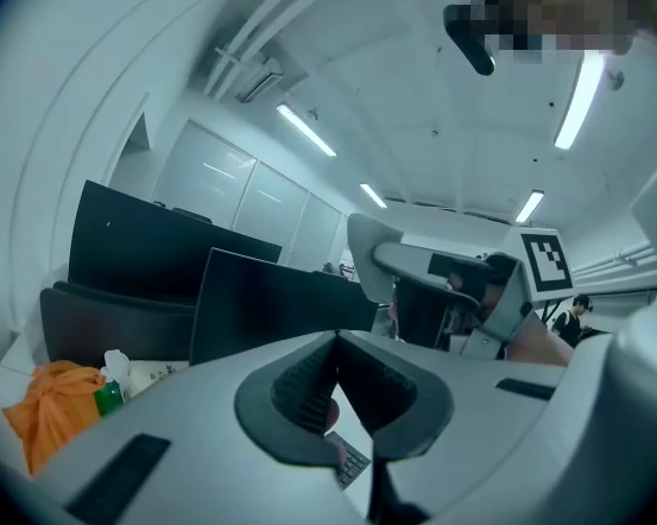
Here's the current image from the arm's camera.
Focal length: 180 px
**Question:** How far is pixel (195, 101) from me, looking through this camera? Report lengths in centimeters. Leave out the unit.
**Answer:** 152.0

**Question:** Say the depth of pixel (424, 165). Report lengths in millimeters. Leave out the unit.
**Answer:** 3129

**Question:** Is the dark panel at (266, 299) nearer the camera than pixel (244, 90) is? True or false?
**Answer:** True

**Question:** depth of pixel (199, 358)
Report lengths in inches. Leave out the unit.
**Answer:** 10.0

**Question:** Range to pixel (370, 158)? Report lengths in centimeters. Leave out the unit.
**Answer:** 355.7

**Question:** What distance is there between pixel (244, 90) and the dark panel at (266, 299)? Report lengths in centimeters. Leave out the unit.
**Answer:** 300.2

